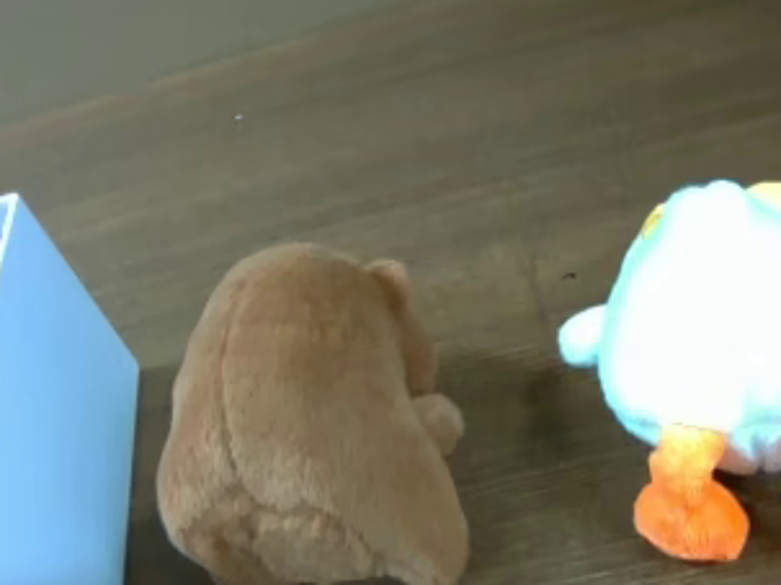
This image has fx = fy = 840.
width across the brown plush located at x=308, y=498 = 9.0 cm
